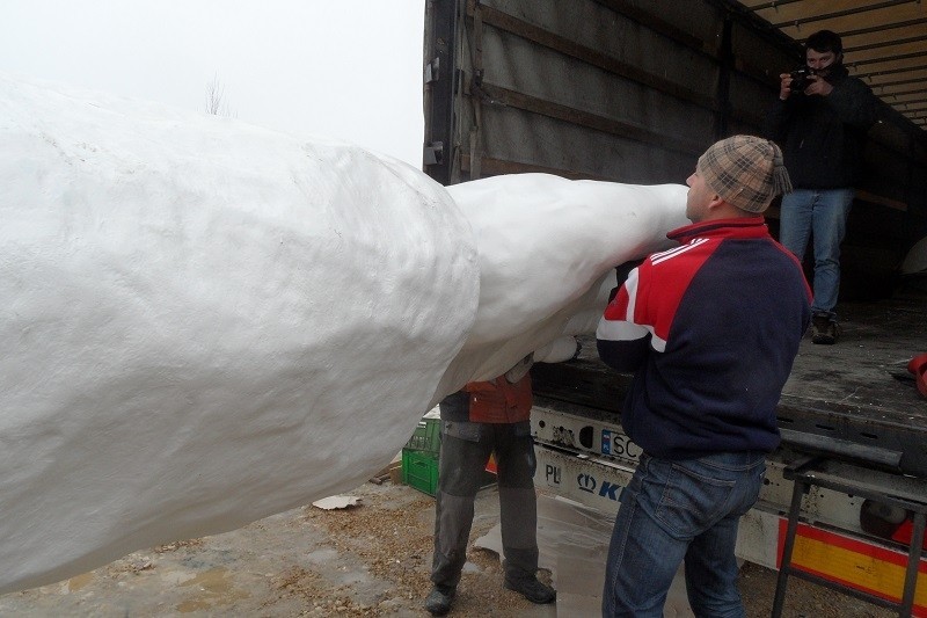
Depth difference? the man holding camera at (x=819, y=162) vs. the dark jacket at (x=707, y=340). -> About 1.76 m
What's farther from the viewpoint: the grey trousers at (x=465, y=488) or the plaid flat cap at (x=745, y=172)? -> The grey trousers
Depth-wise, the surface at (x=713, y=427) or the blue jeans at (x=824, y=233): which comes first? -> The surface at (x=713, y=427)
Note to self: check how much farther the surface at (x=694, y=276) is from the camera than the surface at (x=327, y=325). -> About 0.58 m
Given 5 m, is the surface at (x=715, y=334) nearer the camera than that? Return a boolean. -> True
